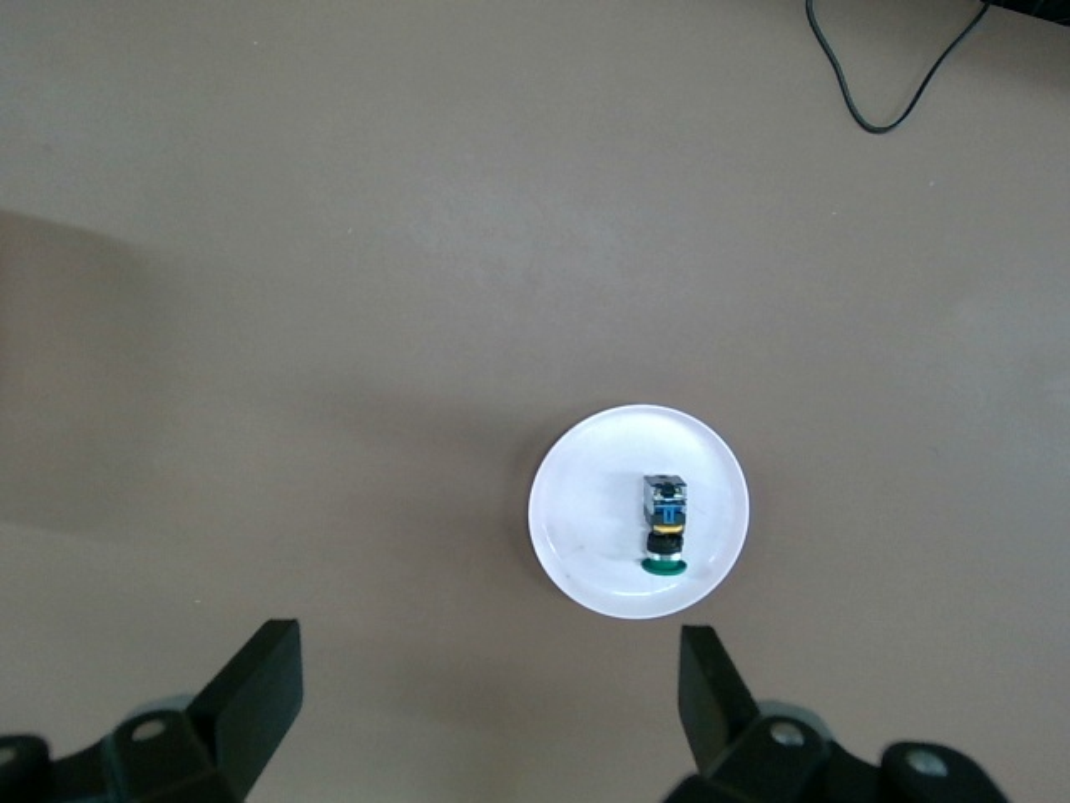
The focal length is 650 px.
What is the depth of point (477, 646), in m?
0.575
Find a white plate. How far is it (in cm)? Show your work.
Position in the image: (585, 506)
Opposite edges: (529, 511), (748, 511)
Apparent span = 748 − 529 = 219 px
True span ≈ 18.5 cm
Distance = focal length × true span ÷ apparent span = 650 × 18.5 ÷ 219 = 54.9 cm
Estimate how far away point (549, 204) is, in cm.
52.8
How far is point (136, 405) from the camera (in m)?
0.545
